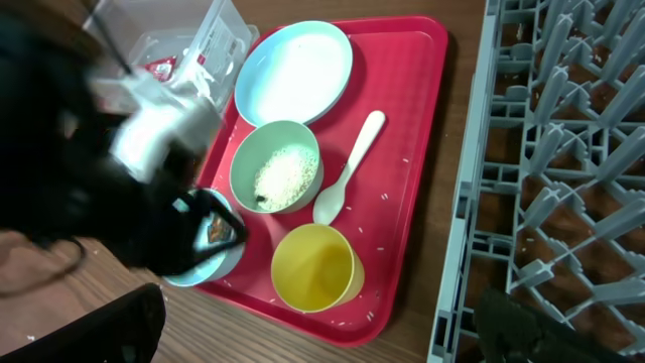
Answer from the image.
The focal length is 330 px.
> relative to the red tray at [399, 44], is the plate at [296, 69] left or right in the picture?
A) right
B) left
B
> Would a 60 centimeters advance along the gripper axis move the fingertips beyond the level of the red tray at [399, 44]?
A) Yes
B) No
A
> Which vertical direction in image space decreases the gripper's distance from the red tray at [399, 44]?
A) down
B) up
B
